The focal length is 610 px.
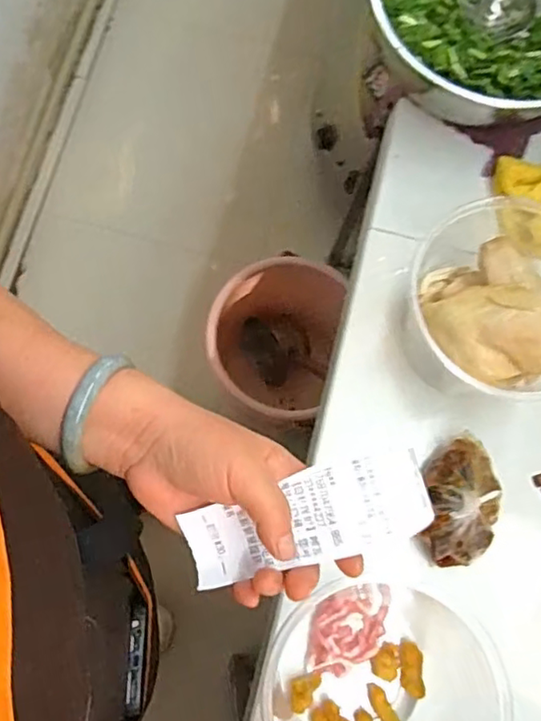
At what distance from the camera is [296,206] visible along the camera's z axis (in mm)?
1442

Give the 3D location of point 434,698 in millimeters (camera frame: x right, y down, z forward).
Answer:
(140, 293, 520)

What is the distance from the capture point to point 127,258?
1517 millimetres

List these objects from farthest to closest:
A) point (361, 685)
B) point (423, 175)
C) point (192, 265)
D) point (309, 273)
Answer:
point (192, 265)
point (309, 273)
point (423, 175)
point (361, 685)

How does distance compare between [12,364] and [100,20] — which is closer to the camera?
[12,364]

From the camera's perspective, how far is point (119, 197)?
1.56 metres

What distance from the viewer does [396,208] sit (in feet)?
2.14

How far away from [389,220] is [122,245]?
40.02 inches

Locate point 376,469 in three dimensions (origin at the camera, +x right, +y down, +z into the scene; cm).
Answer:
(5.8, 6.2, 34.3)

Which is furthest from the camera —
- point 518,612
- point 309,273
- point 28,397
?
point 309,273

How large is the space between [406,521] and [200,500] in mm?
118

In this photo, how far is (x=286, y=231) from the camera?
1.46 meters

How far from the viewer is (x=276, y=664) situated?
19.68 inches

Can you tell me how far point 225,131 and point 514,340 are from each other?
4.363 ft

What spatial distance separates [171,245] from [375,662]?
3.930 ft

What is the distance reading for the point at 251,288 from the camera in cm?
120.4

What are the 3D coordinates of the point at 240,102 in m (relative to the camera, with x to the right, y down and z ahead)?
(-0.089, -0.689, 1.680)

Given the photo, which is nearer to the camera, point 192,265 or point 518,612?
point 518,612

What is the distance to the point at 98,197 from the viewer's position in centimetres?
154.6

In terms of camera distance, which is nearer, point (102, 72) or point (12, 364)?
point (12, 364)

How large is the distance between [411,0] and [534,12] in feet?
0.54

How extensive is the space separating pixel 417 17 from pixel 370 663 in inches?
23.65

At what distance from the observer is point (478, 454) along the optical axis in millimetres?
539
